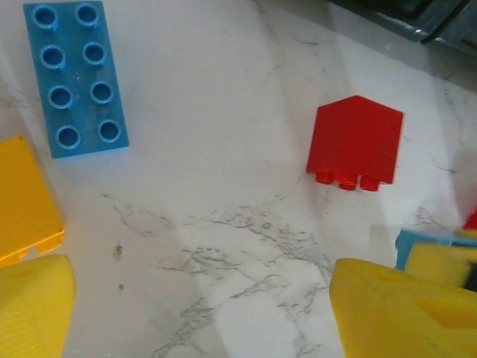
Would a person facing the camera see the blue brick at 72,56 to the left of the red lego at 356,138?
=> No
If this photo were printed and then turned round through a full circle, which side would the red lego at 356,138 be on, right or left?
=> Right
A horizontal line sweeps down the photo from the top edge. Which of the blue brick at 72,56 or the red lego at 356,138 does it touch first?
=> The blue brick
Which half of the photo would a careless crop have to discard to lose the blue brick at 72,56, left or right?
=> Left
